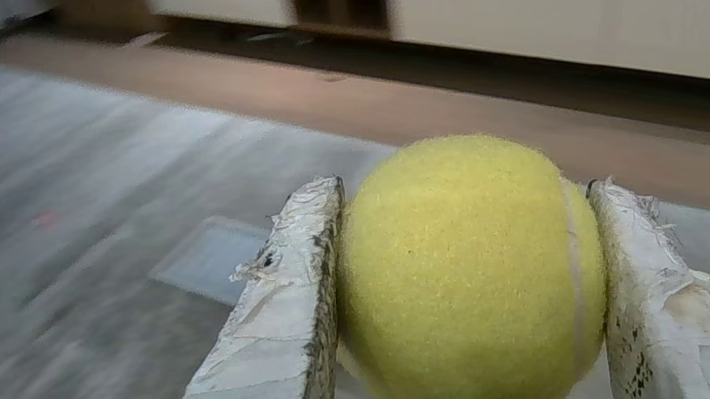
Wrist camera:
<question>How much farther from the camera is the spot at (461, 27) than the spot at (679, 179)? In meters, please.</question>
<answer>0.34</answer>
